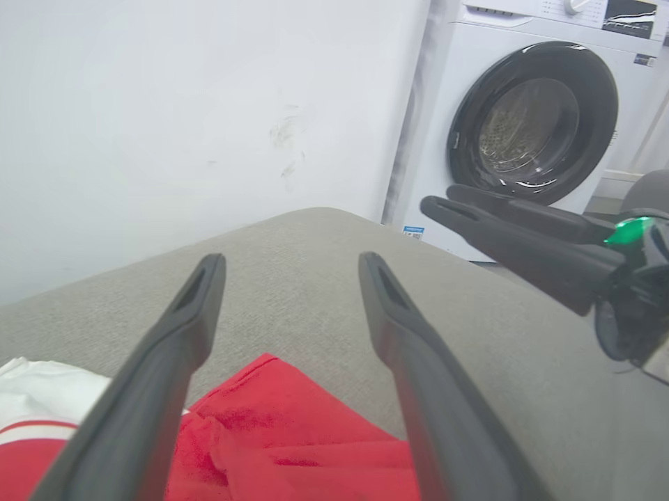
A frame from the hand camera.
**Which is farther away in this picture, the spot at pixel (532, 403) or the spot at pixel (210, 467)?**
spot at pixel (532, 403)

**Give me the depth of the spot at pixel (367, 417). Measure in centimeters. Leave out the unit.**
27.7

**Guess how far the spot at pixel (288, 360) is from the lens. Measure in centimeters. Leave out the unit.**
31.0

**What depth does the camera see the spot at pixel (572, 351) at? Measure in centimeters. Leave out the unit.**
38.7

